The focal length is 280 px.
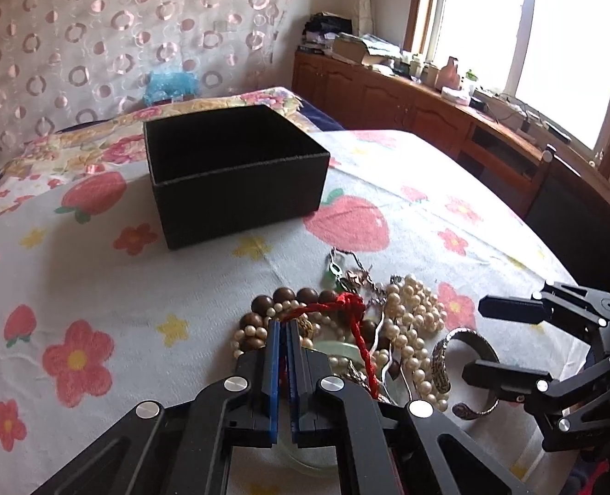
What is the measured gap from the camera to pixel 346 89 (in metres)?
1.62

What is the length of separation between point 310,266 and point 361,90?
1.69 metres

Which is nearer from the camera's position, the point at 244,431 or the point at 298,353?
the point at 244,431

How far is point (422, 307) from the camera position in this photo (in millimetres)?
168

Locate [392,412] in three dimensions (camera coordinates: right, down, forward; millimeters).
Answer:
(27, 48, 70)

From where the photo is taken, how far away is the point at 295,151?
237mm

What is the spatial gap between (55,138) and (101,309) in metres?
1.28

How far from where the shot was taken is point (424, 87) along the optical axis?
4.203 ft

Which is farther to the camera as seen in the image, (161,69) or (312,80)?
(312,80)

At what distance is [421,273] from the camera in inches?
8.23

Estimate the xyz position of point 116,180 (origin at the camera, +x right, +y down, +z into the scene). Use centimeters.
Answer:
(-19.2, -7.2, 23.9)

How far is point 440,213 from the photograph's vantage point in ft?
0.91

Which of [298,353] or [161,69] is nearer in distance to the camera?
[298,353]

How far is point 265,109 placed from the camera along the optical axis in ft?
0.86

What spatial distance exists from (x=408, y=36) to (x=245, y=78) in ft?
4.00

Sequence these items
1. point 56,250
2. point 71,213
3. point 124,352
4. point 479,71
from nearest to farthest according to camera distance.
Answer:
1. point 124,352
2. point 56,250
3. point 71,213
4. point 479,71

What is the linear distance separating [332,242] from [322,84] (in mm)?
1954

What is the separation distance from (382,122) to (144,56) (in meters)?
1.59

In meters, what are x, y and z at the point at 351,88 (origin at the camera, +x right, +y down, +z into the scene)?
(0.310, -1.004, 1.579)

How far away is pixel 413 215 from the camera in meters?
0.26

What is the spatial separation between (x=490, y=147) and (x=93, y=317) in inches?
56.63

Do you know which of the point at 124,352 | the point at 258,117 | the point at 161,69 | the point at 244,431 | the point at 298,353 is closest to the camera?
the point at 244,431

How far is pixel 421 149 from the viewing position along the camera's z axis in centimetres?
40.0
